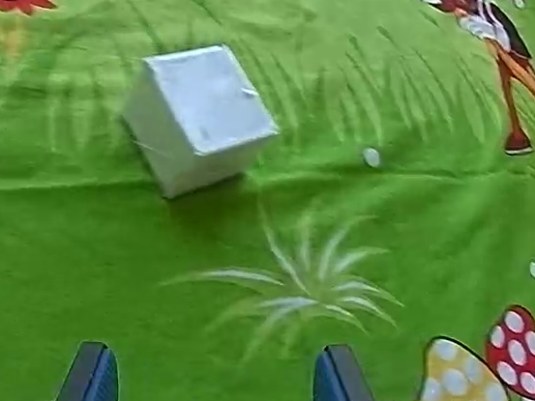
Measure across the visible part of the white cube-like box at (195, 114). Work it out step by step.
True size ≈ 5.1 cm
Endpoints: (137, 145), (252, 86)
Size in pixels = √((252 - 137)² + (145 - 86)²) = 129 px
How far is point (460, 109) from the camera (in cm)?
33.9
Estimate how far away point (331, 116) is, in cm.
28.9
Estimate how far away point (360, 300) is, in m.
0.245
